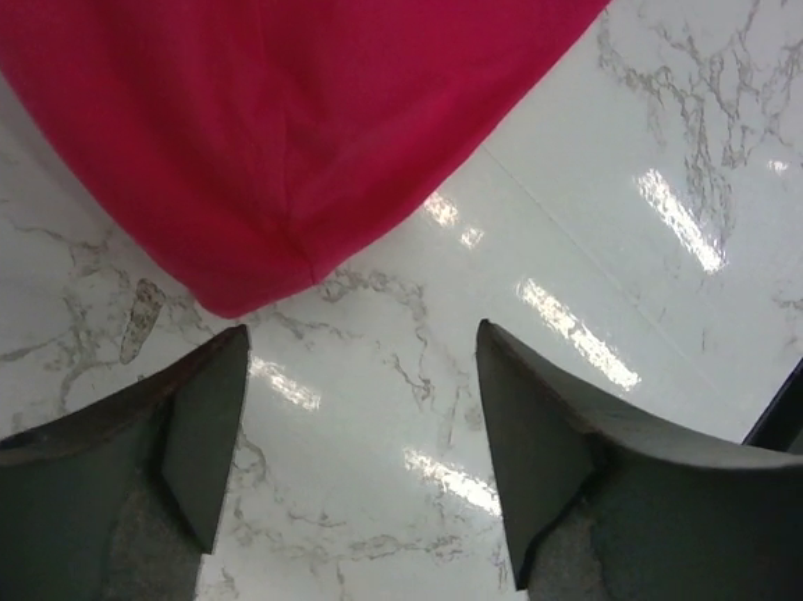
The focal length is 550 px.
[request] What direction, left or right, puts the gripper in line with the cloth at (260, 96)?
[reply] left
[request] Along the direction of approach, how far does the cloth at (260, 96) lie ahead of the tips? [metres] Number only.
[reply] 0.05
